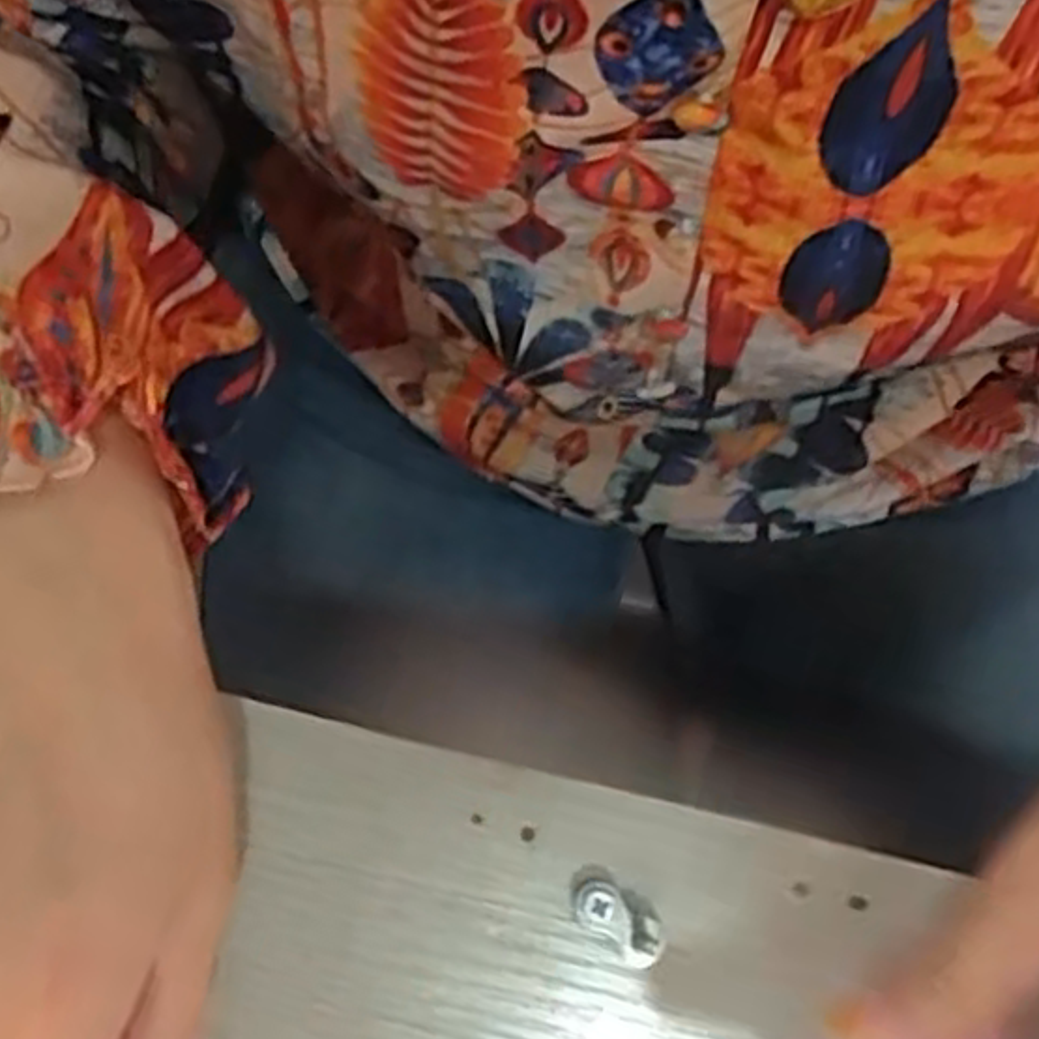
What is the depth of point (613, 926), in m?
0.291
